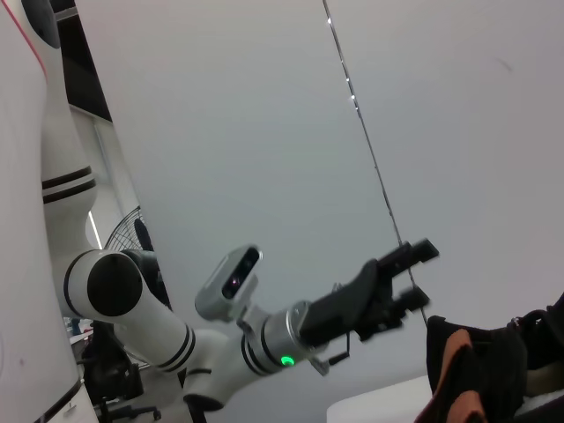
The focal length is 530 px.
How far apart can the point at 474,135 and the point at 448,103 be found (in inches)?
2.48

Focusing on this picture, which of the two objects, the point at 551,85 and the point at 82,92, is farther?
the point at 82,92

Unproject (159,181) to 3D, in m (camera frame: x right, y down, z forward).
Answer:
(-0.222, -0.055, 0.924)

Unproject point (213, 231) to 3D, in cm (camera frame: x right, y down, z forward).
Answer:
(-12.6, 3.1, 90.7)

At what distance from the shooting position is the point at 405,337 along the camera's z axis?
0.860 m

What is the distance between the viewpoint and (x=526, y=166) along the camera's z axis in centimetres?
82.2

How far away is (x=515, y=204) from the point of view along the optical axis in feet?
2.718

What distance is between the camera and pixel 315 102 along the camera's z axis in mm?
865

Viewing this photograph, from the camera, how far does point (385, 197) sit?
2.813ft

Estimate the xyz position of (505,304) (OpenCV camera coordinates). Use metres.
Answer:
(0.339, 0.142, 0.838)

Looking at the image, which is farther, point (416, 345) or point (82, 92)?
point (82, 92)

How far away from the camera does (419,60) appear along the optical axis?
83.8 centimetres

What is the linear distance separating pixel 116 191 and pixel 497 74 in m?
3.715

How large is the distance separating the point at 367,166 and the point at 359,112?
3.42 inches

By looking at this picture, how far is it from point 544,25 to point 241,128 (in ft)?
1.615

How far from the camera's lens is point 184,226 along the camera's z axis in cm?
91.7

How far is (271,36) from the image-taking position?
0.874 m

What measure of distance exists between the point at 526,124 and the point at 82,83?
3514 millimetres

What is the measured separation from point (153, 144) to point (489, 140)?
55.0 cm

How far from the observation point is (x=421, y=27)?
0.836 m
